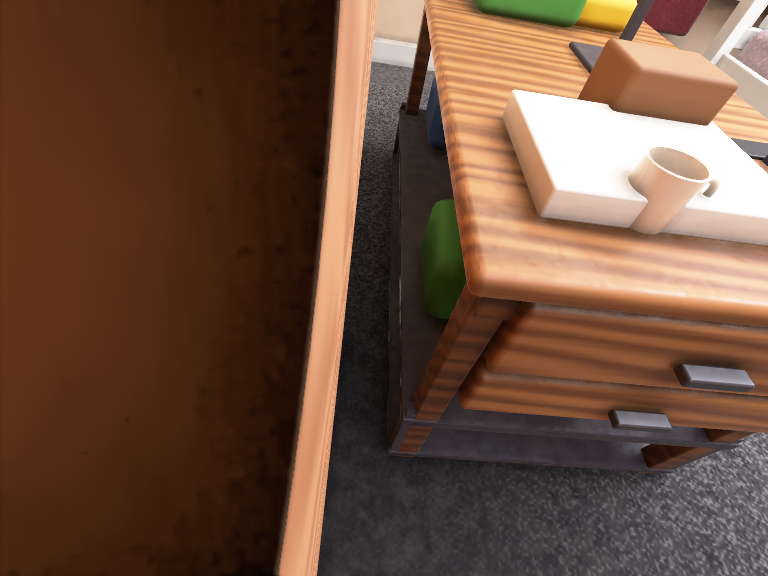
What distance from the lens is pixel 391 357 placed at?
1.130 m

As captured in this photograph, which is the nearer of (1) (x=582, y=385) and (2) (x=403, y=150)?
(1) (x=582, y=385)

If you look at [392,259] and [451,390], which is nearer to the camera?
[451,390]

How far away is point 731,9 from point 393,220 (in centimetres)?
268.2

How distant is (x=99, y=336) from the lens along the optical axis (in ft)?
0.219

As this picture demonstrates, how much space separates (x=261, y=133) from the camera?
15.8 centimetres

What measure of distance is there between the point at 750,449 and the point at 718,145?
103.3cm

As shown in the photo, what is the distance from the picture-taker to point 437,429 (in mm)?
1012

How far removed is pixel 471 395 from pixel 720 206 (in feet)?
1.414

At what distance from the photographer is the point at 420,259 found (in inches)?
43.52

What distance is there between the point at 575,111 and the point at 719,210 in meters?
0.258

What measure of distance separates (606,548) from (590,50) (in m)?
1.215

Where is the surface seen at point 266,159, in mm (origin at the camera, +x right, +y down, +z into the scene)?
(-52, -56, 171)

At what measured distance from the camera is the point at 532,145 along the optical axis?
0.553 meters

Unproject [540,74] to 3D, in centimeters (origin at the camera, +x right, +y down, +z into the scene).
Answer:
(34.5, -47.1, 85.7)

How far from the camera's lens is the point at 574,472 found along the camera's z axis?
103.0cm

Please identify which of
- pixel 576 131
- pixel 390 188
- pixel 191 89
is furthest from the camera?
pixel 390 188

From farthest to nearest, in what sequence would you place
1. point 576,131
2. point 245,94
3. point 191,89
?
point 576,131 > point 245,94 > point 191,89

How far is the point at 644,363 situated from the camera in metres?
0.550

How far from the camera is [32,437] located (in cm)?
5.4

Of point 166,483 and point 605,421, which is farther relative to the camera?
point 605,421

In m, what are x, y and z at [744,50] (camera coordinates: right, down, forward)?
(1.954, -1.288, 2.104)

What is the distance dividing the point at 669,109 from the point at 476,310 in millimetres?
503
